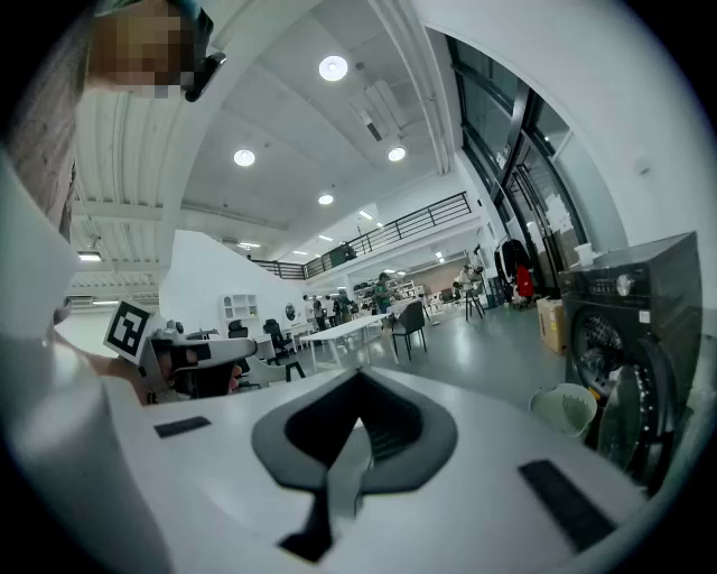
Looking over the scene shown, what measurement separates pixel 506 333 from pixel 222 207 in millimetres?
8599

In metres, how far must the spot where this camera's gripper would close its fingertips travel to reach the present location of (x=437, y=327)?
4.12

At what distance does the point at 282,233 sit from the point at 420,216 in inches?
234.32

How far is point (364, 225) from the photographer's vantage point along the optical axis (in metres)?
6.85

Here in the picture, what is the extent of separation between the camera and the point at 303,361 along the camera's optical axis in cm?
337.2

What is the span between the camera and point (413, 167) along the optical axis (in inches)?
199.90

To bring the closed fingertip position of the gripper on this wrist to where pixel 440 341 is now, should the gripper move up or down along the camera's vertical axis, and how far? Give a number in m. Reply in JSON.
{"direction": "down", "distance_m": 0.976}

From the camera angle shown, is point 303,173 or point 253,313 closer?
point 253,313

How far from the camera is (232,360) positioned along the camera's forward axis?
0.556 ft

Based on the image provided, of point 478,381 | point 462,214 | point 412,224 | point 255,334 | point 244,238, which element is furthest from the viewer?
point 244,238

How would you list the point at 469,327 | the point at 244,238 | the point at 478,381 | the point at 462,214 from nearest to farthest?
1. the point at 478,381
2. the point at 469,327
3. the point at 462,214
4. the point at 244,238

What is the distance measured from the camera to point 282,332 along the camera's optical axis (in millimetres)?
4490

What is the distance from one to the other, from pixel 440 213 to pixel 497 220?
2.02 meters

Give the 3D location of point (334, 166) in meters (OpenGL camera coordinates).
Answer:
(-0.741, 3.787, -4.802)

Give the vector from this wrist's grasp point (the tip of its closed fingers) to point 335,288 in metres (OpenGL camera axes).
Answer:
(-0.879, -0.167, -6.689)

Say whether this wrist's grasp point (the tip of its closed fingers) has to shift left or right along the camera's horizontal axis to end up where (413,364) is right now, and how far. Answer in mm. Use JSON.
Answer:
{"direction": "right", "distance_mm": 770}

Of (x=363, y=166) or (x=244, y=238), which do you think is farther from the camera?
(x=244, y=238)

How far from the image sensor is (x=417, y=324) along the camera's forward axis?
232.6 centimetres

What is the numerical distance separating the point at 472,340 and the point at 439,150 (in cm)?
529.9

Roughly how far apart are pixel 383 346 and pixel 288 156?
5.67 metres

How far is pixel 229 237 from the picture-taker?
6116mm

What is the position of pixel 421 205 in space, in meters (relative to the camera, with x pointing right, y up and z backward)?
(2.313, 2.783, -5.518)

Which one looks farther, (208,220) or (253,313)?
(208,220)

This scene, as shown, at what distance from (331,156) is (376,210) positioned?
2.81m

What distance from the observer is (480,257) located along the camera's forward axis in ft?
15.22

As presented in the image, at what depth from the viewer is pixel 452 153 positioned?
13.340 feet

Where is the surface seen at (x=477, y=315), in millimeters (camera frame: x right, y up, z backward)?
(2922, -784, -3543)
